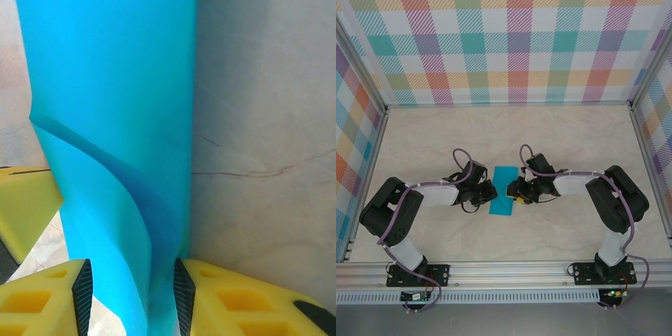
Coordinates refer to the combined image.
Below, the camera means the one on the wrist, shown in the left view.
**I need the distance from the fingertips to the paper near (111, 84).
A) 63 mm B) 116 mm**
A

